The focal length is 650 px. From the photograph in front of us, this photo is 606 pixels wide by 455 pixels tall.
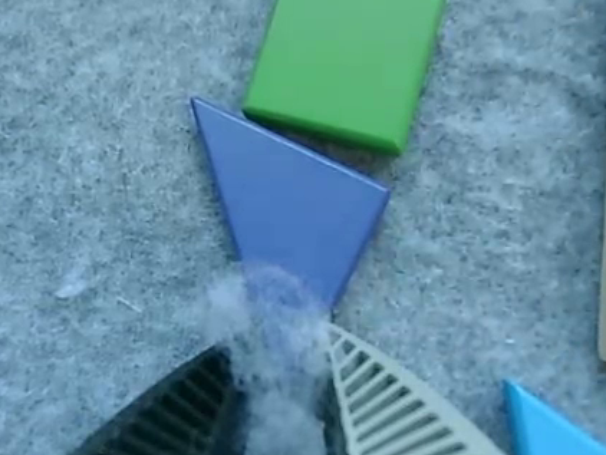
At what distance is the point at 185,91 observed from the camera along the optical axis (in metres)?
0.146

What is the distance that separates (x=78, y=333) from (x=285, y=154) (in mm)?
59

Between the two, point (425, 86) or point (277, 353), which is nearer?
point (277, 353)

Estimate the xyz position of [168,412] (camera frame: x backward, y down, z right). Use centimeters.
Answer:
(-10.1, 2.9, -2.1)

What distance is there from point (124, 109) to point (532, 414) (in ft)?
0.348

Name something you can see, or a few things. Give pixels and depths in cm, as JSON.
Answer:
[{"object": "green square", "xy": [343, 50], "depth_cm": 13.4}, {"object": "dark blue triangle", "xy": [295, 207], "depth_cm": 13.0}]

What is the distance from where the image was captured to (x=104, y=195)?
14.3cm

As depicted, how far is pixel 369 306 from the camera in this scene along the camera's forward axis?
0.135 meters

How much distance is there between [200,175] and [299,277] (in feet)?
0.112

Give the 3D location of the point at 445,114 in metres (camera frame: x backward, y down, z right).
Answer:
(-0.140, -0.024, 0.031)

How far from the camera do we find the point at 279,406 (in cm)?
11.4

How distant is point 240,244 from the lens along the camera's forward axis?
13.1 centimetres

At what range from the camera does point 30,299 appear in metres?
0.140

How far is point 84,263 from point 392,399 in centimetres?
7.6

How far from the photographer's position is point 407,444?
8.9 cm

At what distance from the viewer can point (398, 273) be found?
0.135 metres

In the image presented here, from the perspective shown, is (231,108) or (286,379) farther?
(231,108)
